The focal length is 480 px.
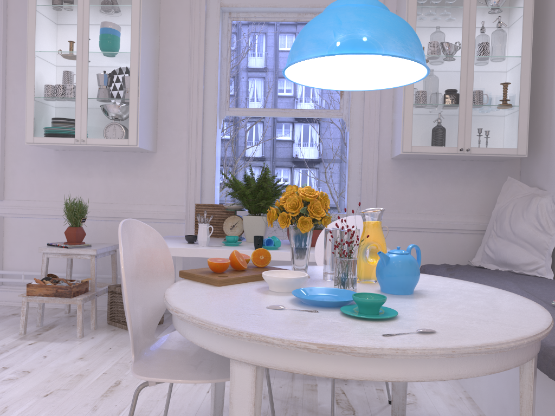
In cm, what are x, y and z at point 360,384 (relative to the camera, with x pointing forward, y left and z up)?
(239, -41, -88)

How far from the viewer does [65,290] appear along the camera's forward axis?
2.98 meters

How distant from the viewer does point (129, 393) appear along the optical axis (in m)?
2.21

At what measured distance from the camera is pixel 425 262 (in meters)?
3.61

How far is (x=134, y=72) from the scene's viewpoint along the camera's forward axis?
131 inches

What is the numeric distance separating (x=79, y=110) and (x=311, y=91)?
1.72 meters

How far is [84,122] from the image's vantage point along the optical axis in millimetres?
3355

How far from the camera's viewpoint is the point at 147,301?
156 cm

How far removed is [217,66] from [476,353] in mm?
3178

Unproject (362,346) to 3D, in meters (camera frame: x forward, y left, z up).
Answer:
(0.97, -0.17, -0.28)

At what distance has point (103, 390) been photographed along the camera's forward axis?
2225 millimetres

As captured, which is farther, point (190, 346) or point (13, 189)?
point (13, 189)

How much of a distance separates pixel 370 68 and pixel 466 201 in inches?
73.0

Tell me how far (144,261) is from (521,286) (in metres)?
2.02

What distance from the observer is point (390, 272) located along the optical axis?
1.49 m

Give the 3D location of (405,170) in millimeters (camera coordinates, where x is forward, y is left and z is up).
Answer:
(3601, -956, 278)

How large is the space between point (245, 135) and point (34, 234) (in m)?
2.46

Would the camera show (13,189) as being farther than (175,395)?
Yes

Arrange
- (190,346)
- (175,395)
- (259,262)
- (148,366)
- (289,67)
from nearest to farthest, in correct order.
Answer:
1. (148,366)
2. (190,346)
3. (259,262)
4. (289,67)
5. (175,395)

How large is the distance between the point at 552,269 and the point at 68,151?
356 centimetres

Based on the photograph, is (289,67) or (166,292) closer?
(166,292)

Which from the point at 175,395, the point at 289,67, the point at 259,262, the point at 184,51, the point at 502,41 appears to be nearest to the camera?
the point at 259,262

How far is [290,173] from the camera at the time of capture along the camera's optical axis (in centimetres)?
700
